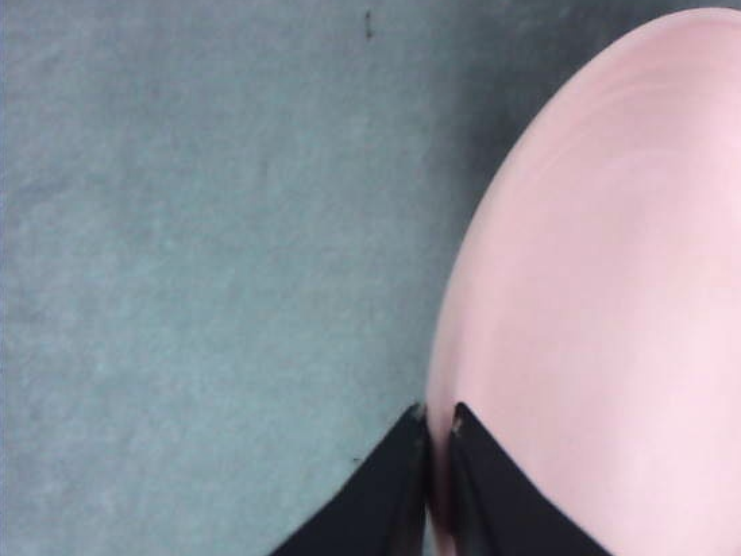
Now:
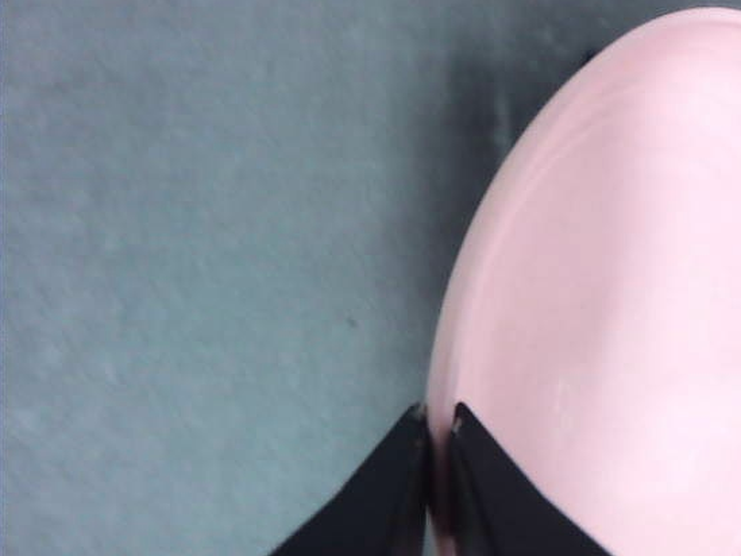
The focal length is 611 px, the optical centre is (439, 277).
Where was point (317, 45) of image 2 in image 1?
[316, 142]
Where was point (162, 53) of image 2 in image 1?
[149, 152]
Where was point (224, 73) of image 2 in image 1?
[216, 175]
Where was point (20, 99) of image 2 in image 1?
[5, 204]
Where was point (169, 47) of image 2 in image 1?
[156, 145]
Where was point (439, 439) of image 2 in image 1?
on the gripper
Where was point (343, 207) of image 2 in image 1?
[344, 330]
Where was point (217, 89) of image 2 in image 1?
[209, 194]
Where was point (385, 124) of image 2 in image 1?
[390, 235]
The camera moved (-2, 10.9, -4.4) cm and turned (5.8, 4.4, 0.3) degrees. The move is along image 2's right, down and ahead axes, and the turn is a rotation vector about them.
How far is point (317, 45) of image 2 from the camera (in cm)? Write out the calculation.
In image 1: (316, 142)
Lens distortion: small
Without the rotation = (316, 142) rotated by (-5.8, -4.4, -0.3) degrees = (268, 205)
Disparity in y = 205 − 45 = 160 px
Pixels from centre = 205 − 277 = -72 px
Depth = (focal length × move down − pixels from centre × move ahead) / disparity = (611 × 10.9 − (-72) × (-4.4)) / 160 = (6659.9 − 316.8) / 160 = 6343.1 / 160 = 39.6 cm
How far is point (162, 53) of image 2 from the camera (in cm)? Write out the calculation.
In image 1: (149, 152)
Lens distortion: small
Without the rotation = (149, 152) rotated by (-5.8, -4.4, -0.3) degrees = (94, 213)
Disparity in y = 213 − 53 = 160 px
Pixels from centre = 213 − 277 = -64 px
Depth = (focal length × move down − pixels from centre × move ahead) / disparity = (611 × 10.9 − (-64) × (-4.4)) / 160 = (6659.9 − 281.6) / 160 = 6378.3 / 160 = 39.9 cm
